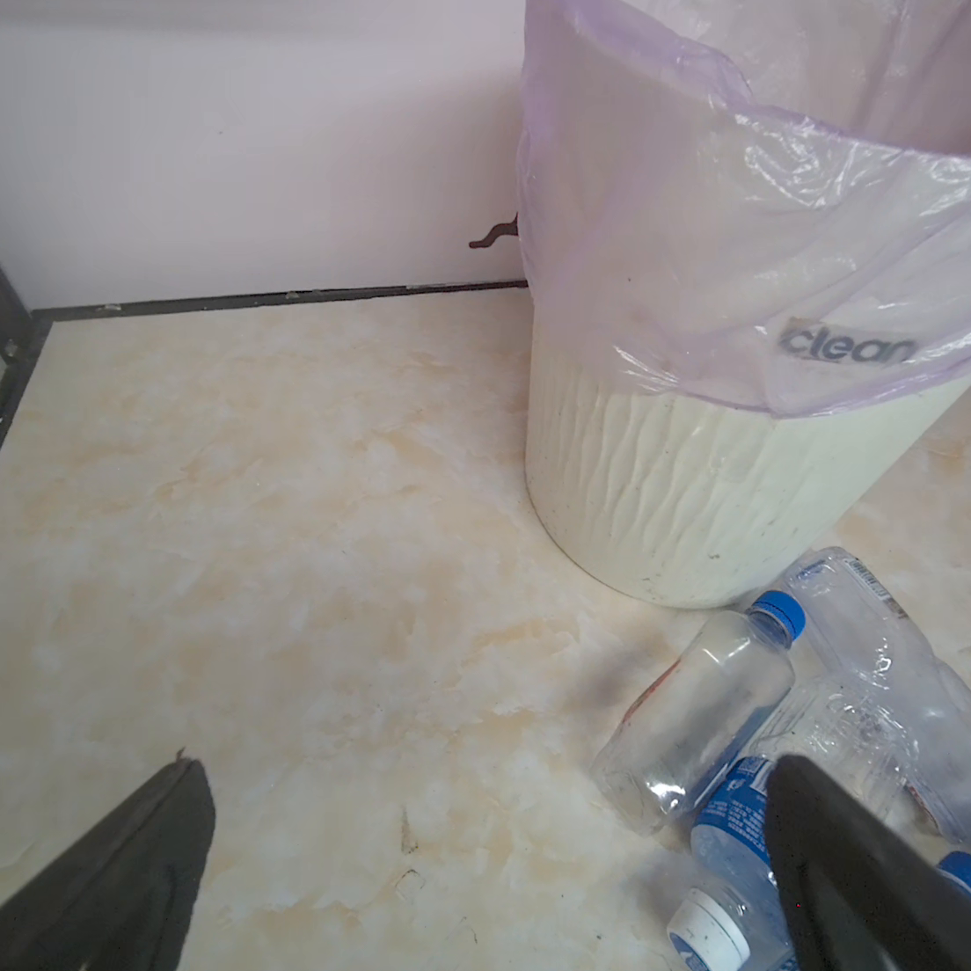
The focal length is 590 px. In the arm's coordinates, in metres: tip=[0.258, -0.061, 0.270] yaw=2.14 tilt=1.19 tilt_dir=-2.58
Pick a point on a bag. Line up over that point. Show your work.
Bag: at (861, 171)
Where the gripper would land: (463, 947)
Offset right in the image ~ 0.113 m
Offset up in the image ~ 0.149 m
Image right, in the arm's axes = (cos(yaw), sin(yaw)) = (cos(2.14), sin(2.14)) = (-0.539, 0.842)
Image up, in the arm's axes = (-sin(yaw), cos(yaw)) = (-0.842, -0.539)
Move = offset right * image right + offset up * image up = 0.113 * (-0.539, 0.842) + 0.149 * (-0.842, -0.539) = (-0.186, 0.015) m
Goal = tip + move = (0.258, -0.061) + (-0.186, 0.015) = (0.072, -0.046) m
Length of the move = sqrt((-0.186)**2 + 0.015**2) = 0.187 m
Lined up to begin with (within 0.02 m)? 0.187 >= 0.02, so no
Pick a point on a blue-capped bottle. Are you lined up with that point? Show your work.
Blue-capped bottle: at (685, 728)
Where the gripper would land: (463, 947)
Offset right in the image ~ 0.116 m
Offset up in the image ~ 0.081 m
Image right, in the arm's axes = (cos(yaw), sin(yaw)) = (cos(2.14), sin(2.14)) = (-0.539, 0.842)
Image up, in the arm's axes = (-sin(yaw), cos(yaw)) = (-0.842, -0.539)
Move = offset right * image right + offset up * image up = 0.116 * (-0.539, 0.842) + 0.081 * (-0.842, -0.539) = (-0.131, 0.054) m
Goal = tip + move = (0.258, -0.061) + (-0.131, 0.054) = (0.127, -0.007) m
Length of the move = sqrt((-0.131)**2 + 0.054**2) = 0.142 m
Lined up (within 0.02 m)? 0.142 >= 0.02, so no
